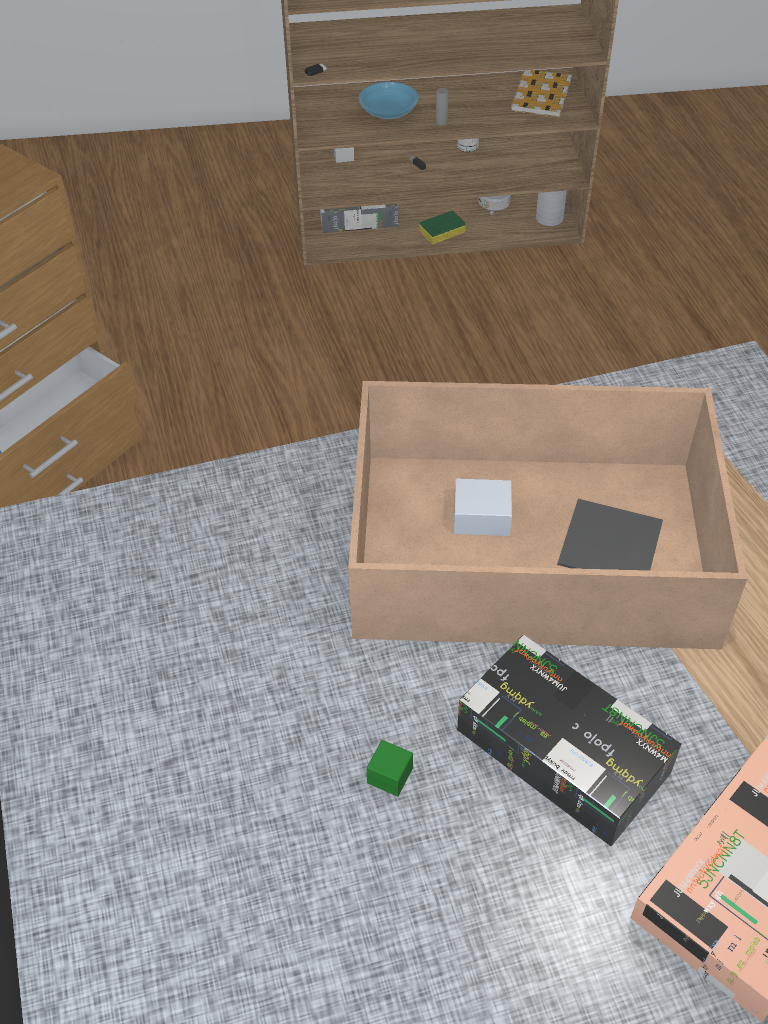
Of the tile at x=609, y=538 and the box at x=567, y=738, the shallower in depth is the box.
In this image, point x=668, y=364 is behind the block at x=389, y=768 by roughly 0.40 meters.
Along the camera's viewing axis, point x=449, y=558 is 1.31 meters out.
By my estimate, point x=227, y=146 is 3.36 meters from the camera.
Looking through the camera, point x=739, y=412 is about 1.45 meters away.
In this image, the depth of point x=589, y=603 is roughly 1.18 meters.
Taking depth into account, point x=497, y=370 and the box at x=567, y=738 are 1.75 meters apart.
In this image, the depth of point x=99, y=212 is roughly 3.17 meters.
